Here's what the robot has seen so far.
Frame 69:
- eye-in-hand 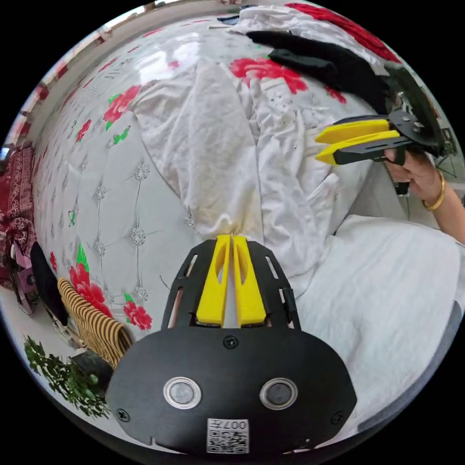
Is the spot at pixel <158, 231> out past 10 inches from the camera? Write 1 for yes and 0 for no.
0
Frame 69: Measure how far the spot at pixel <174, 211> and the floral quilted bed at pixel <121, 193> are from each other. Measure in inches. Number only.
4.4
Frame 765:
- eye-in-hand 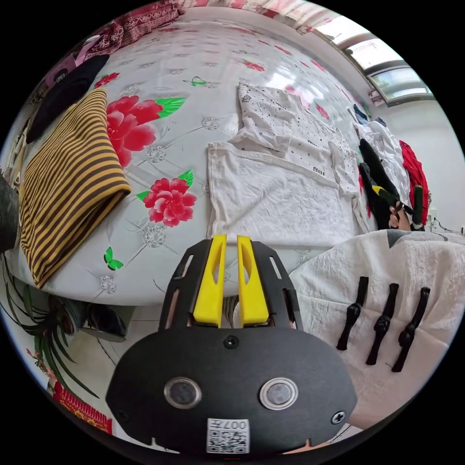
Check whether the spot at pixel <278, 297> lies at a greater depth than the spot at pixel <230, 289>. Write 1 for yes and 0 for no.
0
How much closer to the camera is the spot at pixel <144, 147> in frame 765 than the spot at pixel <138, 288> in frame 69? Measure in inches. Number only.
1.6
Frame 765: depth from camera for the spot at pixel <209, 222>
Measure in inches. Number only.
7.7
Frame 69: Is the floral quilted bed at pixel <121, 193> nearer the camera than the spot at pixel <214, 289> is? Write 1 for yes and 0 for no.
0
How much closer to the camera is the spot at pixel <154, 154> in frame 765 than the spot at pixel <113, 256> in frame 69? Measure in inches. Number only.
1.1
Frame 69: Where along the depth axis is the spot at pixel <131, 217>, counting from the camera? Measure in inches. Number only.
7.3
